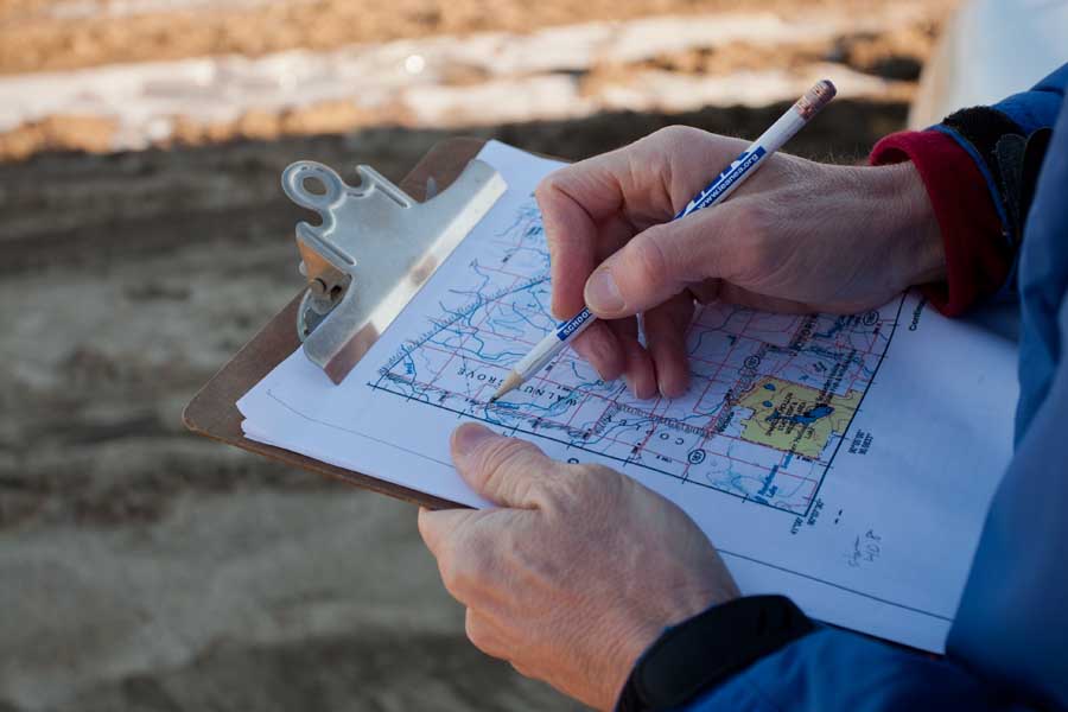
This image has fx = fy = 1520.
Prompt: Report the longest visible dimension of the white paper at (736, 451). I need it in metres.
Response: 0.249 m

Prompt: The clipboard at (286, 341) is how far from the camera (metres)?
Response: 0.577 m

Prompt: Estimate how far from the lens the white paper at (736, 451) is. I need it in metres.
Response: 0.519 m

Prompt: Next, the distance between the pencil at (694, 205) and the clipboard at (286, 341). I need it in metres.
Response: 0.162 m

